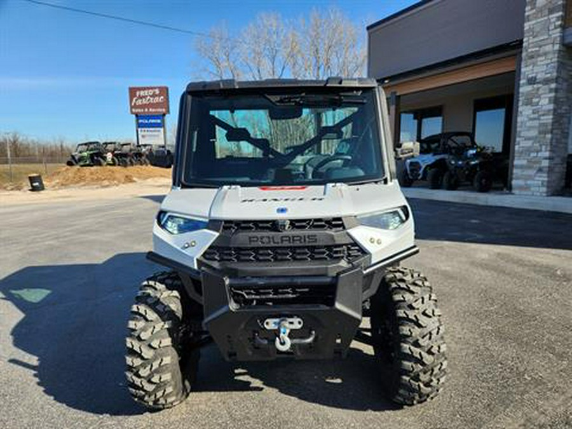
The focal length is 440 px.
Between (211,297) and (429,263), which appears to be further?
(429,263)

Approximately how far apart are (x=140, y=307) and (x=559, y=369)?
3.06 m

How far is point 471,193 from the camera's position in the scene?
13.5 meters

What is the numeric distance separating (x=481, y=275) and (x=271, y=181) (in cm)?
395

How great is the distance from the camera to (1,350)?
399 centimetres

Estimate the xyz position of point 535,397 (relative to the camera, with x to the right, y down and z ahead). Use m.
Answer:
(1.67, 1.22, 2.98)

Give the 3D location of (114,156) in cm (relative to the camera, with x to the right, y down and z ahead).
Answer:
(-1217, -414, 3150)

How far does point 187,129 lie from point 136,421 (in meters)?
1.98

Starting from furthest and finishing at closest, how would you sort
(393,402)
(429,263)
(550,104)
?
(550,104) > (429,263) > (393,402)

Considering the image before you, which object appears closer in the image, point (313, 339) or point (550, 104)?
point (313, 339)

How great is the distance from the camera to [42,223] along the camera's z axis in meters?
12.2

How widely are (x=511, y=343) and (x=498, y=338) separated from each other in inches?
5.1

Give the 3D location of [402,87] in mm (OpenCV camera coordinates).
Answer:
(4481, -4884, 17094)

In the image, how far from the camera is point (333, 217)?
8.42 feet

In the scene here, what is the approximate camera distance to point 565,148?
1211 cm

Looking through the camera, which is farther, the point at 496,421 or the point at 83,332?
the point at 83,332

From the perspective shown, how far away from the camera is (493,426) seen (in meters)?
2.69

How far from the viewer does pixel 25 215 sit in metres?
14.1

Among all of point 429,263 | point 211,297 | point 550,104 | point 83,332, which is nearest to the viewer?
point 211,297

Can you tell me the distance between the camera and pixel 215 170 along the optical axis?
10.7 feet

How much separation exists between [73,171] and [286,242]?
96.5ft

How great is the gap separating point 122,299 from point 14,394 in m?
2.13

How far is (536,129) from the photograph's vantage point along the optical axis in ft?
39.7
